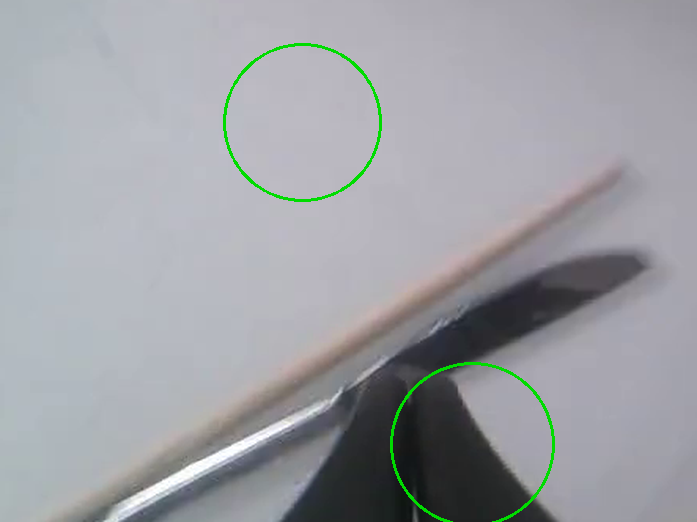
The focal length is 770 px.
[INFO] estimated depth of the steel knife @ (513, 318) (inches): 9.6
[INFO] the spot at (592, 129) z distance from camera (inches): 9.5
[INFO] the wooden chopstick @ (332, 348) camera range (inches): 9.9
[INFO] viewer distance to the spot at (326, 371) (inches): 10.0
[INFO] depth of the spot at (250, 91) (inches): 10.2
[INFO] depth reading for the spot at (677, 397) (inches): 9.3
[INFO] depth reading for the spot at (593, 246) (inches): 9.5
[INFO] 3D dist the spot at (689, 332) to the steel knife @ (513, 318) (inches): 2.1
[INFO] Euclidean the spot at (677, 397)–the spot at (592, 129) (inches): 3.4
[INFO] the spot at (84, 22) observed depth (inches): 10.7
